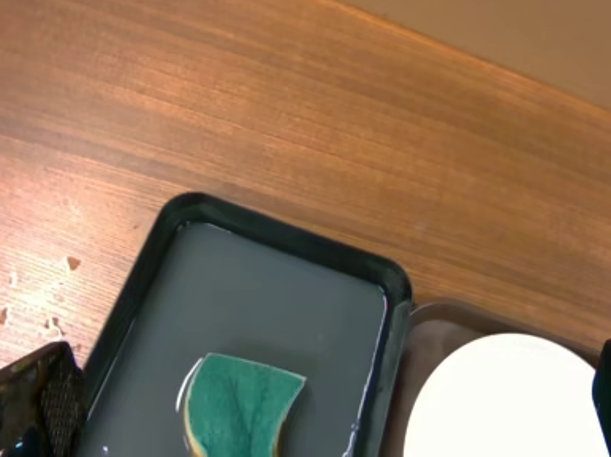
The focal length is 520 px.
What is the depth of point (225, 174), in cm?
42.3
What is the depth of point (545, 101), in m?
0.533
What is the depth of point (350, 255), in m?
0.389
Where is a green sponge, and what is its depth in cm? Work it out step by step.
Pixel: (241, 407)
Endpoints: (178, 405), (281, 430)
Span in pixels = √((281 − 178)² + (430 − 405)²) = 106 px
Real span ≈ 7.0 cm
Depth = focal length × real span / span in pixels = 520 × 7.0 / 106 = 34.3 cm
